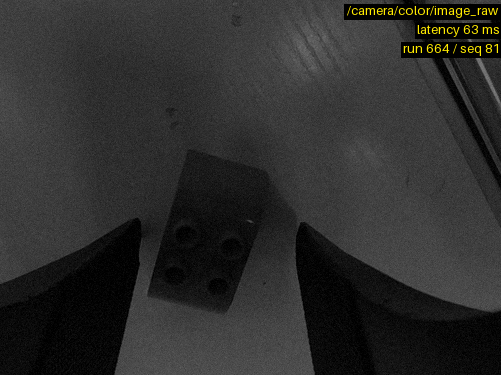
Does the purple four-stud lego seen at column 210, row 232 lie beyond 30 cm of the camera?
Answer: no
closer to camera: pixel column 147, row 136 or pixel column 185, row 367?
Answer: pixel column 147, row 136
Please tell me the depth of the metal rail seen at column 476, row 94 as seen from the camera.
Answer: 14.1 cm
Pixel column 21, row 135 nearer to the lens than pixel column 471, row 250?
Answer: yes
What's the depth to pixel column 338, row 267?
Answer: 9.9 cm
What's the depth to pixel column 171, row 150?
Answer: 14.1 cm
